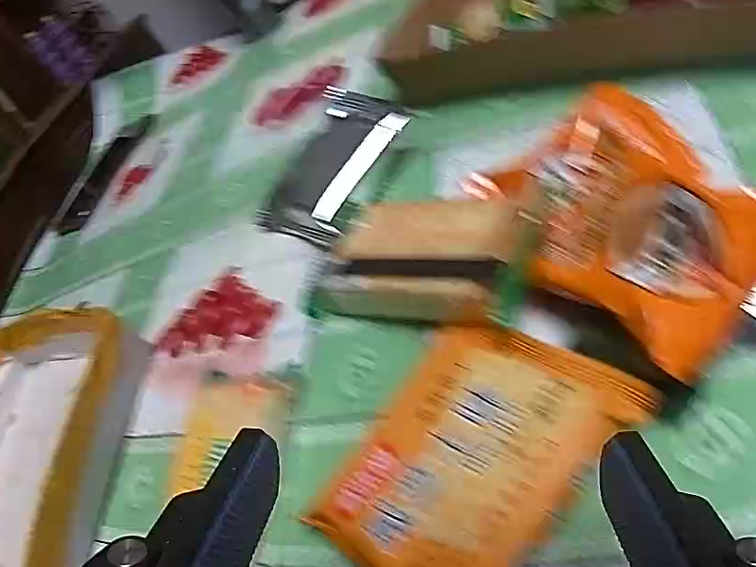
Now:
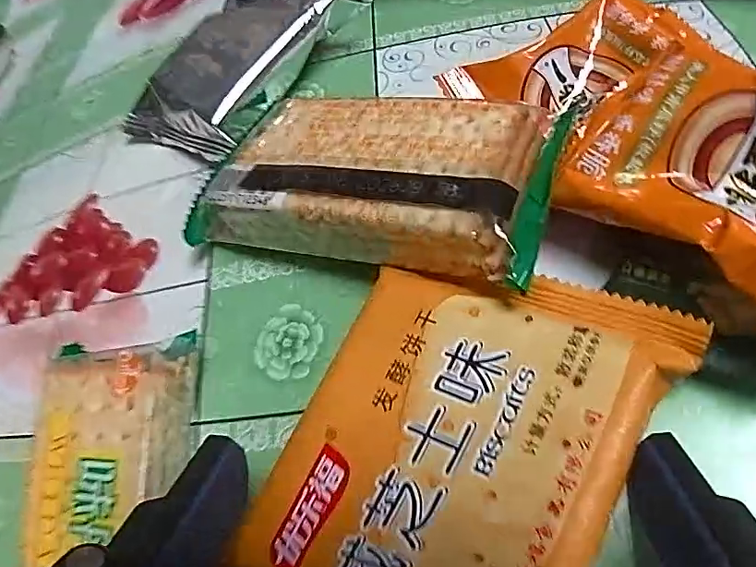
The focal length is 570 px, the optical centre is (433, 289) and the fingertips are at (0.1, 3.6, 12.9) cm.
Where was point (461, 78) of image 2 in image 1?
[484, 181]
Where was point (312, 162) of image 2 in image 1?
[383, 254]
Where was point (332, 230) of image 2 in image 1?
[390, 298]
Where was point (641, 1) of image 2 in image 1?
[630, 98]
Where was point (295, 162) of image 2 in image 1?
[371, 252]
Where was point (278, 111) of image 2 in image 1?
[365, 215]
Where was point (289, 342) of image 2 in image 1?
[363, 372]
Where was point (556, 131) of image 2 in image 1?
[533, 223]
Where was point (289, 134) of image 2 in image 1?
[370, 234]
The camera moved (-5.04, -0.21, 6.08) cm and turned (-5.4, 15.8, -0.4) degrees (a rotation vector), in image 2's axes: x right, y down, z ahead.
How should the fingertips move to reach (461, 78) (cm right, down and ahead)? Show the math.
In image 1: (484, 181)
Lens distortion: small
Corrected for the turn = (484, 181) rotated by (5.4, -15.8, 0.4) degrees = (326, 122)
Parallax in x = 326 - 461 = -135 px
Pixels from centre = 326 - 433 = -107 px
Depth = (focal length * move right - pixels from centre * move ahead) / parallax = (570 * (-5.04) - (-107) * 6.08) / (-135) = (-2872.8 - (-650.56)) / (-135) = -2222.24 / (-135) = 16.5 cm
Right of the camera ≈ 0.8 cm
Down from the camera ≈ -6.4 cm
Offset = (right, down, depth) - fingertips = (0.8, -6.4, 16.5) - (0.1, 3.6, 12.9) = (0.7, -10.0, 3.6) cm
Between the fingers? no
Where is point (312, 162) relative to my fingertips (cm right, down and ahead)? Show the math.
In image 1: (383, 254)
Lens distortion: small
Corrected for the turn = (383, 254) rotated by (5.4, -15.8, 0.4) degrees = (215, 194)
Parallax in x = 215 - 312 = -97 px
Pixels from centre = 215 - 433 = -218 px
Depth = (focal length * move right - pixels from centre * move ahead) / parallax = (570 * (-5.04) - (-218) * 6.08) / (-97) = (-2872.8 - (-1325.44)) / (-97) = -1547.36 / (-97) = 16.0 cm
Right of the camera ≈ -3.5 cm
Down from the camera ≈ -3.7 cm
Offset = (right, down, depth) - fingertips = (-3.5, -3.7, 16.0) - (0.1, 3.6, 12.9) = (-3.6, -7.3, 3.1) cm
Between the fingers? no
